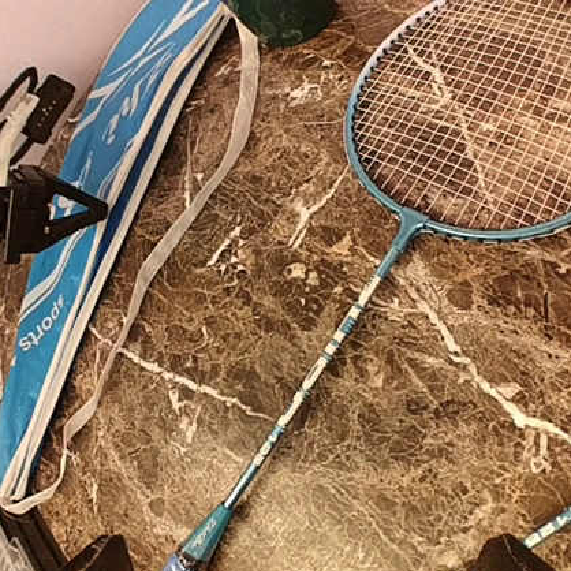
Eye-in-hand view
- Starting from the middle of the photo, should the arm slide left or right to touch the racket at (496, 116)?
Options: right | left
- right
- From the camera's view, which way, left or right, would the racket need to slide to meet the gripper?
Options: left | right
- left
